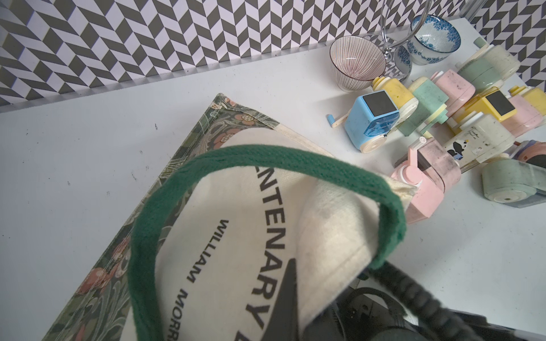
Q: The spot at pixel (508,143) — depth? Use inches. Just the number.
A: 12.7
Q: Quick one: depth of the spot at pixel (138,68)? Use inches. Just the number.
A: 15.6
Q: How far does the camera sit from the spot at pixel (146,104)? Use inches. Just the number.
A: 15.4
Q: What's the distance to the spot at pixel (425,69) from the camera position? Use inches. Just the number.
A: 19.8
Q: Based on this photo, what's the distance between the spot at pixel (425,69) and the spot at pixel (508,143)? Use inches. Just the number.
A: 11.0
